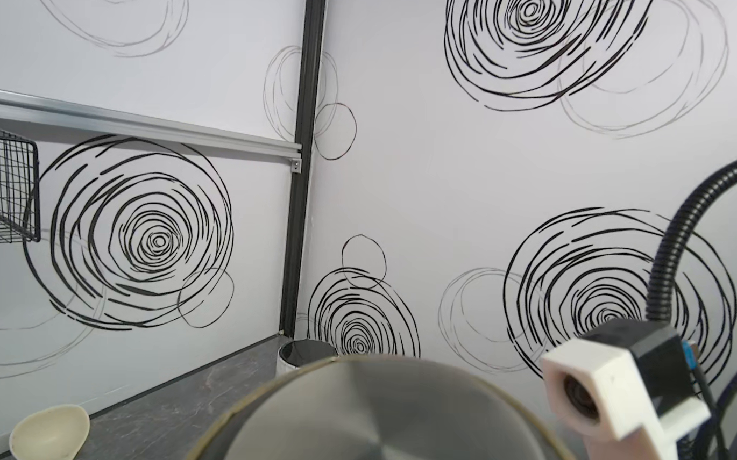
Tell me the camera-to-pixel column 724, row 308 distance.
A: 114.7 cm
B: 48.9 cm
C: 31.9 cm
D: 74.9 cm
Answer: B
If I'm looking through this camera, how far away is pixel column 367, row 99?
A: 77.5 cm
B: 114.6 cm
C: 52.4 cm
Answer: A
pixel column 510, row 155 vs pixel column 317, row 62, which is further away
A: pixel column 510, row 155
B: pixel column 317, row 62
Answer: B
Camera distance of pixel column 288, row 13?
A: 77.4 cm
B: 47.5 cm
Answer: A
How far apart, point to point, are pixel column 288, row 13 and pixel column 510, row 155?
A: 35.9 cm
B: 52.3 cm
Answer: B
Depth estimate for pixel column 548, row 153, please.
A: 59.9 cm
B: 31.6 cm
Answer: A
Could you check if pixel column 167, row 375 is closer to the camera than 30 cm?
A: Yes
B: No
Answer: B
